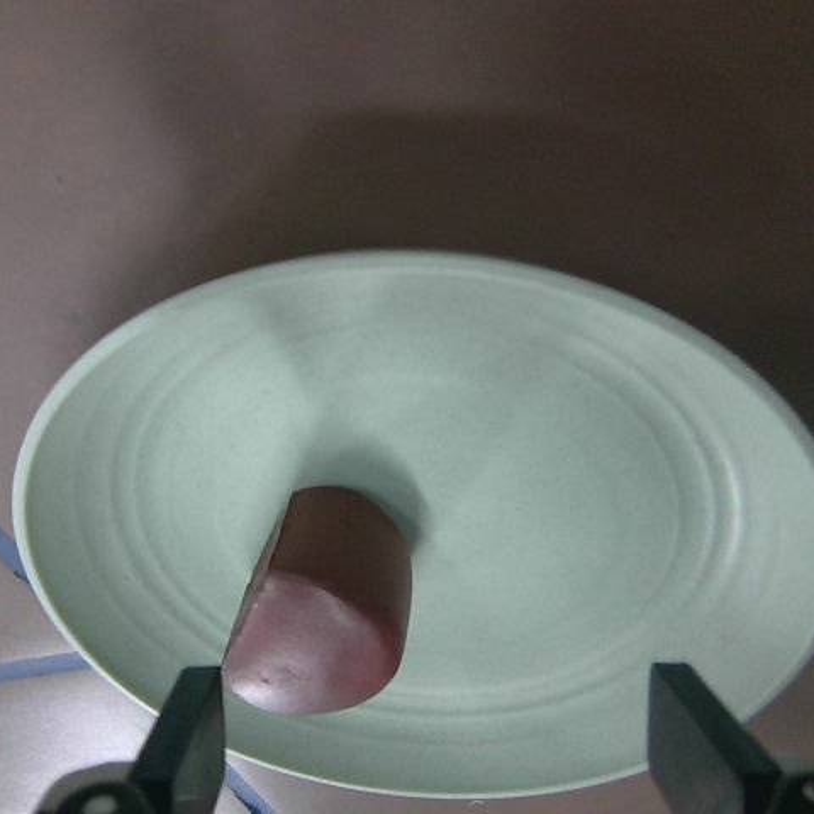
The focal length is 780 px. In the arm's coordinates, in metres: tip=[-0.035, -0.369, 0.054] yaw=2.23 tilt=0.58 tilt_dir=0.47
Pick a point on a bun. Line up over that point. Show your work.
Bun: at (323, 602)
Spot straight below the gripper: (443, 500)
Error right in the picture: about -0.025 m
Error up in the picture: about 0.000 m
Picture right, in the arm's axes = (cos(yaw), sin(yaw)) = (cos(2.23), sin(2.23)) = (-0.612, 0.790)
Picture up, in the arm's axes = (-sin(yaw), cos(yaw)) = (-0.790, -0.612)
Move = error right * picture right + error up * picture up = -0.025 * (-0.612, 0.790) + 0.000 * (-0.790, -0.612) = (0.015, -0.020) m
Target = tip + move = (-0.035, -0.369) + (0.015, -0.020) = (-0.020, -0.389) m
Distance to move = sqrt(0.015^2 + (-0.020)^2) = 0.025 m
Lined up already (within 0.02 m)? 0.025 >= 0.02, so no
